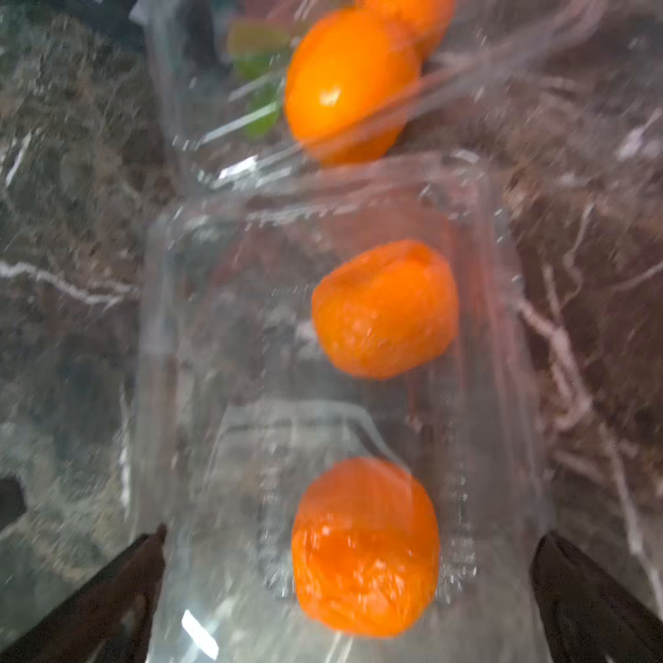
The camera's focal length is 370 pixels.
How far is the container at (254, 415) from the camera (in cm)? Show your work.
Real size ≈ 20.4 cm
Opposite edges: (138, 407), (534, 407)
Size in pixels = 534 - 138 = 396 px
Depth = focal length × real size / size in pixels = 370 × 20.4 / 396 = 19.1 cm
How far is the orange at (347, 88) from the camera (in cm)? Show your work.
Real size ≈ 4.4 cm
Opposite edges: (288, 69), (388, 102)
Size in pixels = √((388 - 288)² + (102 - 69)²) = 105 px
Depth = focal length × real size / size in pixels = 370 × 4.4 / 105 = 15.5 cm
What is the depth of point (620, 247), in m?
0.17
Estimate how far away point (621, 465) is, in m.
0.15
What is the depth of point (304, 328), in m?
0.19
